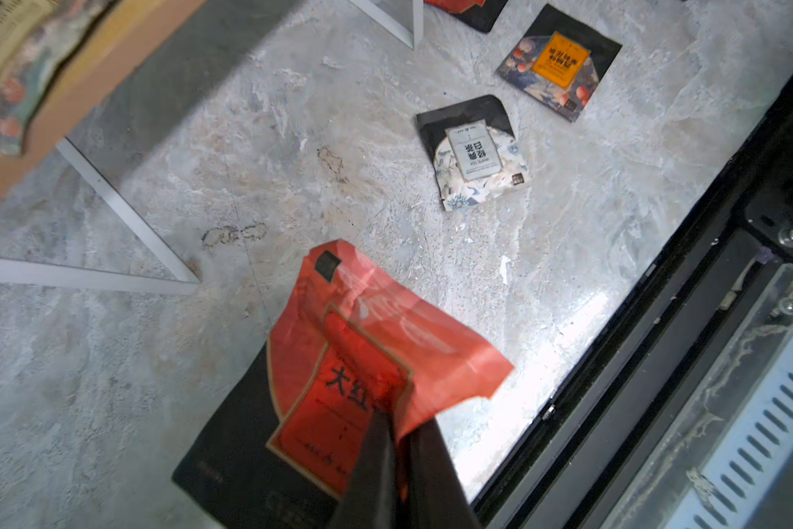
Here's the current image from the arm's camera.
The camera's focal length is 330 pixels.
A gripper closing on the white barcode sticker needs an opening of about 3.6 cm.
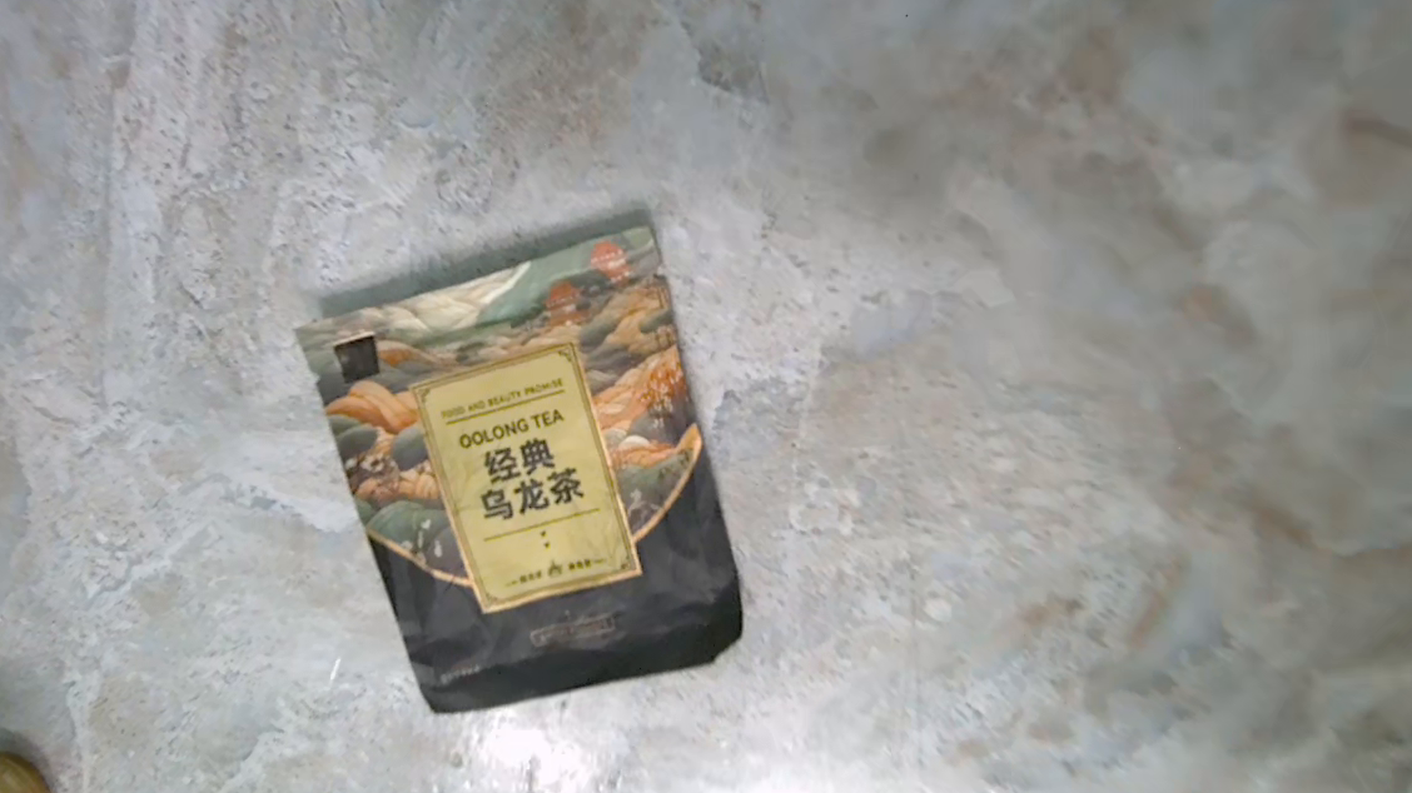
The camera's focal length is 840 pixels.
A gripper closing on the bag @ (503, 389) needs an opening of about 7.9 cm.
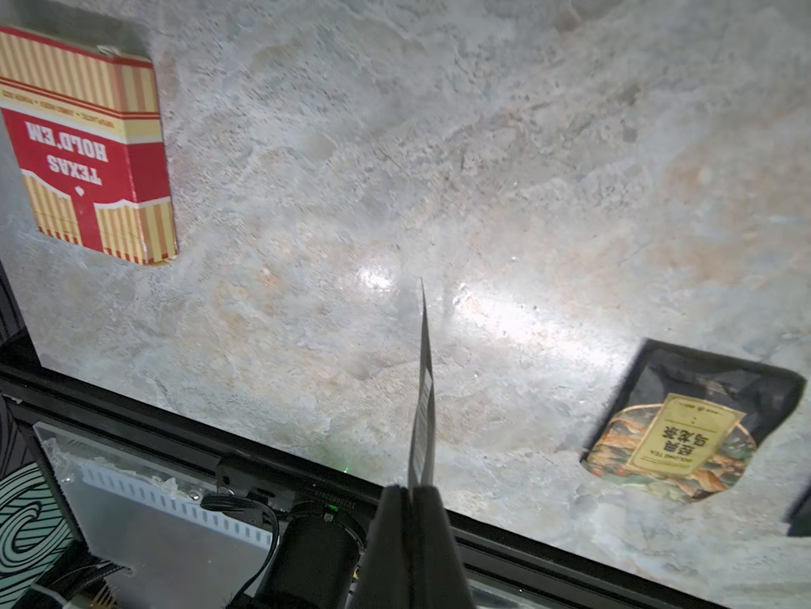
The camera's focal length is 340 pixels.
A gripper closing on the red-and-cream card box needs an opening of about 7.6 cm.
